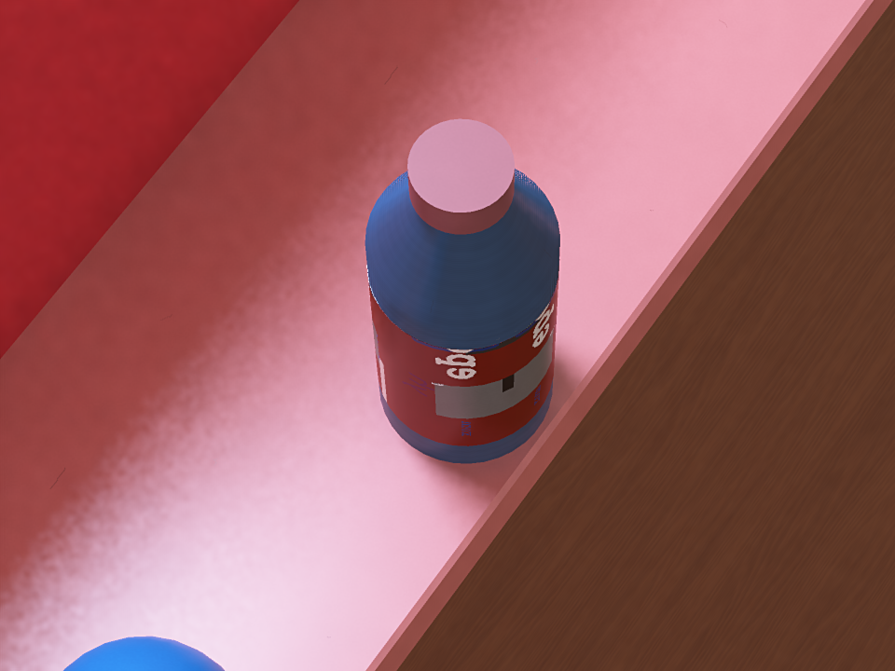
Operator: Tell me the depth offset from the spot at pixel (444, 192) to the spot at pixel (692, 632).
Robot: 942 millimetres
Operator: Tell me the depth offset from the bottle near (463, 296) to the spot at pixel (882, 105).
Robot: 1085 millimetres
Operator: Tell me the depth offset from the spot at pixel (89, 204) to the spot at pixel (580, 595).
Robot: 814 millimetres
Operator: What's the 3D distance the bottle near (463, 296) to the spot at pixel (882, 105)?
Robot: 1138 millimetres
